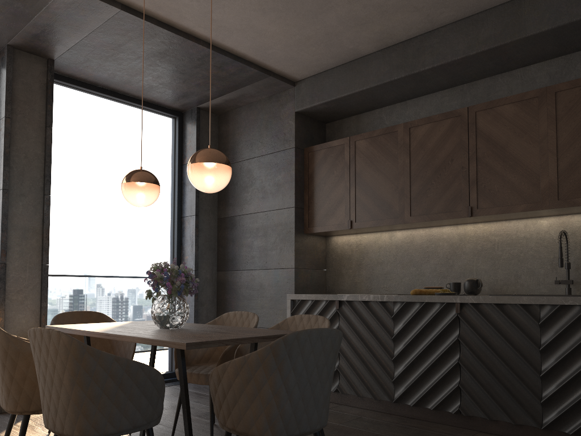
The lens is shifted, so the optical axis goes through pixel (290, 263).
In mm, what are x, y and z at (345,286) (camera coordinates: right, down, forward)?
(553, 227, 5063)

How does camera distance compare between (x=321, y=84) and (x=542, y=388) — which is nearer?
(x=542, y=388)

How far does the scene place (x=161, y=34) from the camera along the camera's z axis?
3.97 metres

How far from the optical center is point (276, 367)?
196cm

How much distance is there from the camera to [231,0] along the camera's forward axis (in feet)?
11.8

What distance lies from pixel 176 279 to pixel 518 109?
272cm

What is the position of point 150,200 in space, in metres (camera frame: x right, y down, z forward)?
(-0.88, -0.40, 3.13)

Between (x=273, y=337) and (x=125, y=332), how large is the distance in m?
0.77

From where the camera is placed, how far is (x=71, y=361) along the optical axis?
6.45 feet

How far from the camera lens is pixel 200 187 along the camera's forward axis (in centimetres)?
265

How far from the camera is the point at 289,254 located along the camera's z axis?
4.94 metres

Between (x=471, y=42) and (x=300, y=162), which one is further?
(x=300, y=162)

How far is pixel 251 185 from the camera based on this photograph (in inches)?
211

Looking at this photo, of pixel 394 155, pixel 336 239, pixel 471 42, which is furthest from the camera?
pixel 336 239

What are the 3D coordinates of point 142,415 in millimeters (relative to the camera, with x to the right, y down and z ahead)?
(-632, 644, 2133)

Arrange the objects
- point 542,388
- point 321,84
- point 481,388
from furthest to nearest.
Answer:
1. point 321,84
2. point 481,388
3. point 542,388

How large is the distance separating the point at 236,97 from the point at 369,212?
1970 mm

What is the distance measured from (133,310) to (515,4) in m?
4.31

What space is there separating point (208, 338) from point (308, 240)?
2.85m

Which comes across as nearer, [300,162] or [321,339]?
[321,339]

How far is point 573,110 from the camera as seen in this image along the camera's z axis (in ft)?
11.1

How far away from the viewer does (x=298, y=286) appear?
4.91 metres

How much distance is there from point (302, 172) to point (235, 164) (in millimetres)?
918
